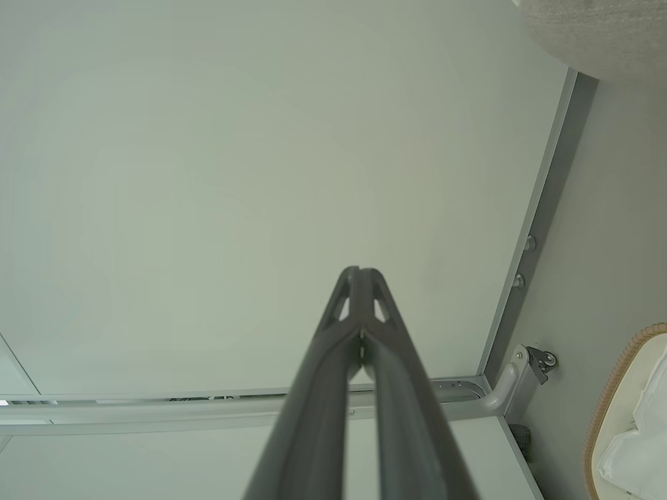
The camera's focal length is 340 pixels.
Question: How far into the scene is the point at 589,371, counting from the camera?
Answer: 61.0 centimetres

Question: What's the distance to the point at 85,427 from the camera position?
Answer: 78.0 centimetres

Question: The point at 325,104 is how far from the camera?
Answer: 57.2 centimetres

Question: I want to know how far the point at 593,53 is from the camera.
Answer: 23.0 centimetres

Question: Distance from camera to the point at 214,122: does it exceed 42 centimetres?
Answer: yep

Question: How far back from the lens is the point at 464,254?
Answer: 72.6 centimetres

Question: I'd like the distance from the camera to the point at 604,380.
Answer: 57.5 centimetres

